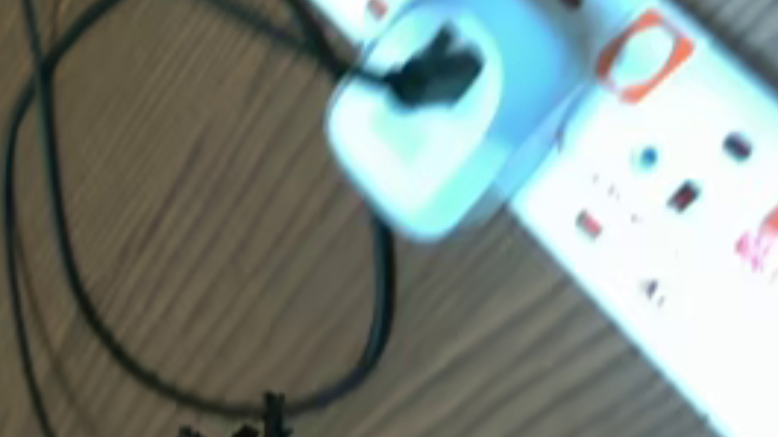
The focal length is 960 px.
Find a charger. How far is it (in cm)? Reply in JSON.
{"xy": [435, 159], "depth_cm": 23.4}
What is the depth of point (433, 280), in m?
0.30
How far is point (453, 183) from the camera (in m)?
0.23
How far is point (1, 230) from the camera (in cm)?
45.1
